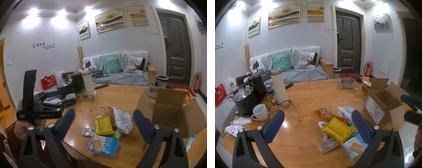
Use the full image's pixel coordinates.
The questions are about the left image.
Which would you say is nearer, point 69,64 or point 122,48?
point 122,48

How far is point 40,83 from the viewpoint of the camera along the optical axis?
136.9 cm

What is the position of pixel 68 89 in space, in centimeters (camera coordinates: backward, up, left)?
(-62.5, -1.2, 28.9)

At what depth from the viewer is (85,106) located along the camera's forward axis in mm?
531

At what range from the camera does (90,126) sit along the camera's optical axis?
0.360 m

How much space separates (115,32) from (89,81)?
5.615 feet

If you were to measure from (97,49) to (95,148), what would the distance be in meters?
2.223

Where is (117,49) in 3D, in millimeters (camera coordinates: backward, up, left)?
(-1762, 954, -347)

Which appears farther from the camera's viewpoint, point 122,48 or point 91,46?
point 91,46

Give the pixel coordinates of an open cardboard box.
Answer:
(172, 109)

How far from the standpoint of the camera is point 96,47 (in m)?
2.009

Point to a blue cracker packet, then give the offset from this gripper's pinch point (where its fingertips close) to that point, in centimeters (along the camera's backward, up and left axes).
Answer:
[103,143], offset (-9.6, -15.3, -0.1)

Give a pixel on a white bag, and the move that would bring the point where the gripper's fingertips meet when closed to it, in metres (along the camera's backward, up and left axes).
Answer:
(122,119), offset (-0.174, -0.093, -0.078)

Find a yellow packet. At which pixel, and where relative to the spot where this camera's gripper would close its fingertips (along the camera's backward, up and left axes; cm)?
(103,125), offset (-18.1, -12.1, -0.1)

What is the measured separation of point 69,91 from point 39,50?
155.4 cm

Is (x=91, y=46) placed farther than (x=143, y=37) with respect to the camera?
Yes

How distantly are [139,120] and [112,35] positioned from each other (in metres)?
2.088

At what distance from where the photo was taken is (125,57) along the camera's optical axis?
163.3cm

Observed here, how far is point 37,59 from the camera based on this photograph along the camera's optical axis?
122.5 cm

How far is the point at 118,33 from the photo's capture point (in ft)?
5.174

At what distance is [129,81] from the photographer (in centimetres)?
121.7
